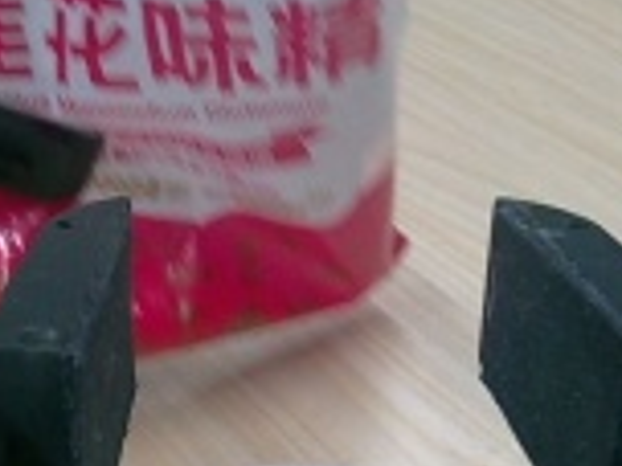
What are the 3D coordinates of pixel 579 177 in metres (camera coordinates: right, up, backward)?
(0.110, 0.023, -0.380)

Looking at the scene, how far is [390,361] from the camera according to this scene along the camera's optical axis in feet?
1.01

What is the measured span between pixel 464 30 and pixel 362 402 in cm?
24.1

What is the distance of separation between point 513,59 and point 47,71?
0.931ft

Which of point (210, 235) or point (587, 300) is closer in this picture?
point (587, 300)

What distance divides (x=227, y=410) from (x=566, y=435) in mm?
220

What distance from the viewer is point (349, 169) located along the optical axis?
10.35 inches

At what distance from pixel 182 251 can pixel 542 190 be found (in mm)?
177

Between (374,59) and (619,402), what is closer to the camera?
(619,402)

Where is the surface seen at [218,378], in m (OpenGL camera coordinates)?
(-0.032, -0.049, -0.303)

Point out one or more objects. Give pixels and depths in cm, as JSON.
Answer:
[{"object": "bag", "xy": [169, 30], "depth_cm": 22.2}]

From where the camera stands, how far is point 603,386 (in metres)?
0.08

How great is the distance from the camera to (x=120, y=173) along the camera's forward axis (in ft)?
0.79

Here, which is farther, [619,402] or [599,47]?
[599,47]

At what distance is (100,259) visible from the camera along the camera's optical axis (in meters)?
0.09

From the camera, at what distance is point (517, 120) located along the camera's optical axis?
16.11 inches

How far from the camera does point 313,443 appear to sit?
28.5 centimetres

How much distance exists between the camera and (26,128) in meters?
0.22
